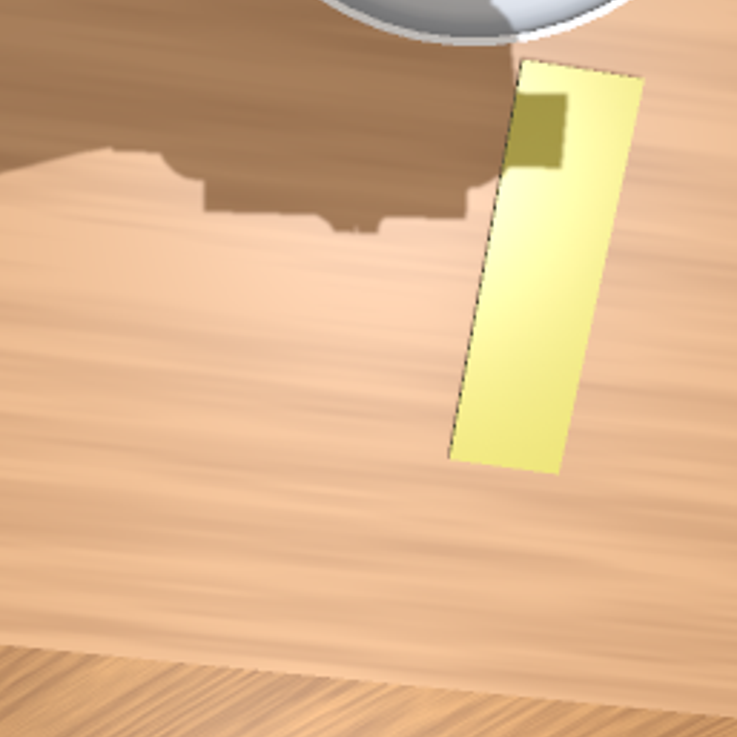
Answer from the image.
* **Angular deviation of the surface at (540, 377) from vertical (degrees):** 90
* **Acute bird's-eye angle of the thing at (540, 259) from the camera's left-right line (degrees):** 81
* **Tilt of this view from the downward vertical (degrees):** 16
